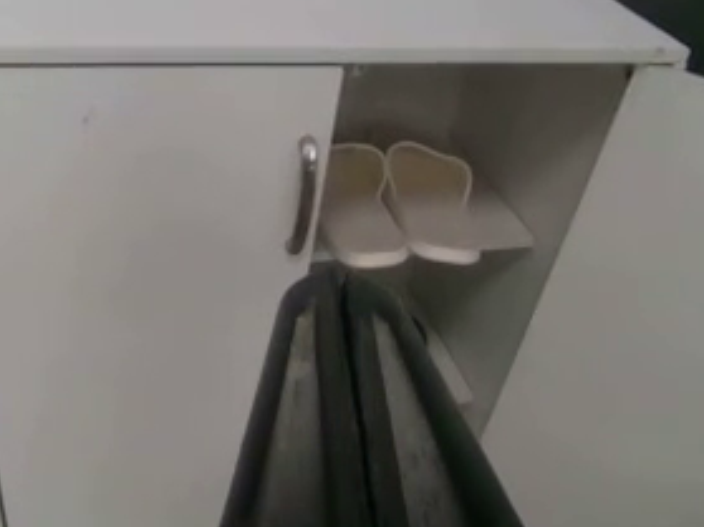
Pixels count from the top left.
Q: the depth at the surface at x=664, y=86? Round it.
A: ~50 centimetres
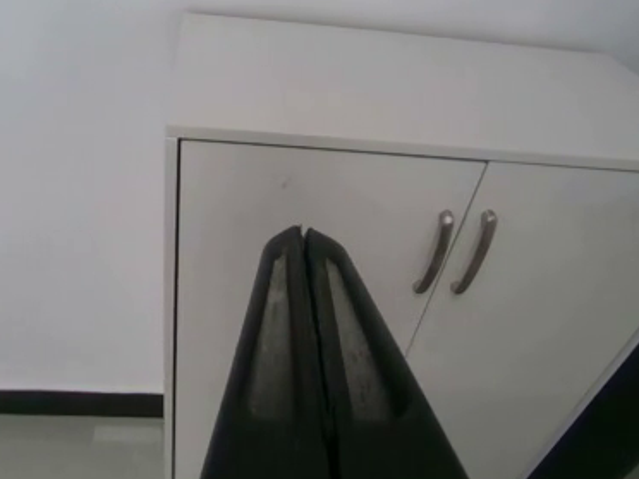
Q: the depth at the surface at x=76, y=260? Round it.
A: ~65 centimetres
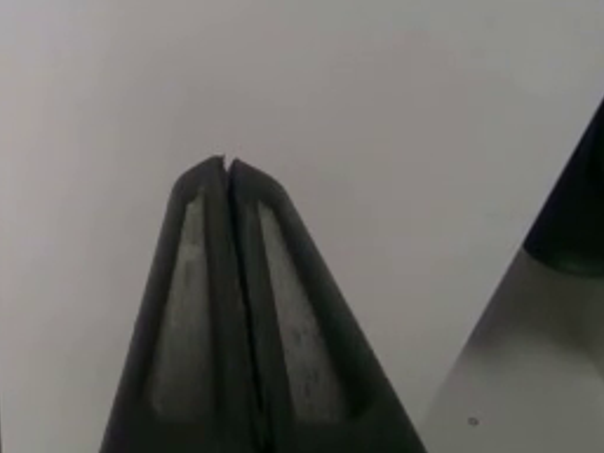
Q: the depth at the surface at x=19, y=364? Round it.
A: ~28 centimetres
